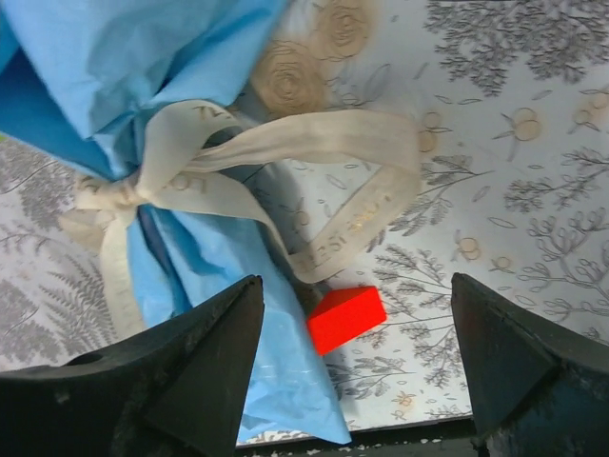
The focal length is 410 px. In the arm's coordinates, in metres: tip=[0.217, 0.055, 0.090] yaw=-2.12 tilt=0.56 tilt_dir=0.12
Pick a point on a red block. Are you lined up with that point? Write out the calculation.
Red block: pixel (350, 313)
Going straight down, the gripper lands at: (415, 203)
Gap right in the picture ≈ -0.032 m
Gap up in the picture ≈ -0.071 m
Picture right, in the arm's axes = (cos(yaw), sin(yaw)) = (cos(-2.12), sin(-2.12)) = (-0.522, -0.853)
Picture up, in the arm's axes = (-sin(yaw), cos(yaw)) = (0.853, -0.522)
Move = gap right × picture right + gap up × picture up = -0.032 × (-0.522, -0.853) + (-0.071) × (0.853, -0.522) = (-0.044, 0.064) m
Target = tip + move = (0.217, 0.055) + (-0.044, 0.064) = (0.173, 0.119) m
Distance to move = √((-0.044)² + 0.064²) = 0.078 m
Lined up (within 0.02 m)? 0.078 ≥ 0.02, so no
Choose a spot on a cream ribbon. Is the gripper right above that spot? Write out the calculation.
Cream ribbon: pixel (177, 183)
Going straight down, the gripper lands at: (415, 203)
Gap right in the picture ≈ -0.096 m
Gap up in the picture ≈ 0.021 m
Picture right, in the arm's axes = (cos(yaw), sin(yaw)) = (cos(-2.12), sin(-2.12)) = (-0.522, -0.853)
Picture up, in the arm's axes = (-sin(yaw), cos(yaw)) = (0.853, -0.522)
Move = gap right × picture right + gap up × picture up = -0.096 × (-0.522, -0.853) + 0.021 × (0.853, -0.522) = (0.068, 0.071) m
Target = tip + move = (0.217, 0.055) + (0.068, 0.071) = (0.285, 0.126) m
Distance to move = √(0.068² + 0.071²) = 0.098 m
Lined up (within 0.02 m)? 0.098 ≥ 0.02, so no
